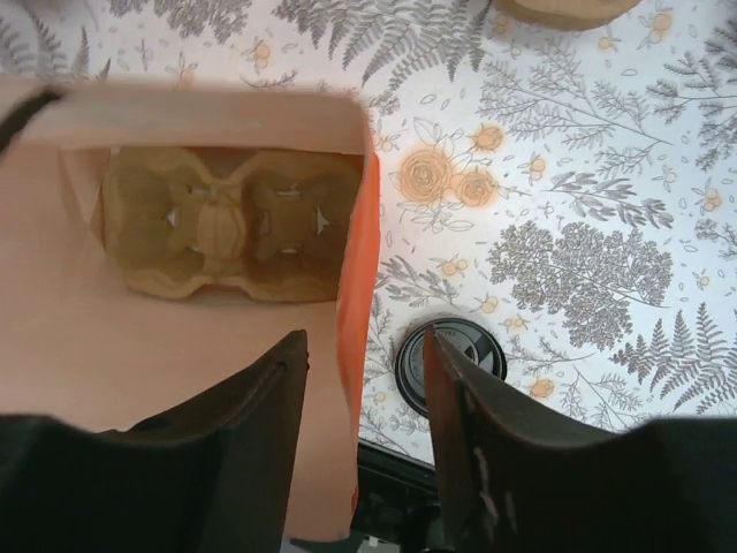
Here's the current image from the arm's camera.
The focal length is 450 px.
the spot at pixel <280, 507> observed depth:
10.8 cm.
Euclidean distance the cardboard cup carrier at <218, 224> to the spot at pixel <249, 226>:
2.1 cm.
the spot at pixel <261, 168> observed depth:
29.4 cm.
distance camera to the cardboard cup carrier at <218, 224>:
29.5 cm.
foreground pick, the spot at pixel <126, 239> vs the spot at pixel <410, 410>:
The spot at pixel <126, 239>.
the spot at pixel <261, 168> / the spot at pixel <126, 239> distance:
12.4 cm.
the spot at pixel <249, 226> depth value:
30.6 cm.
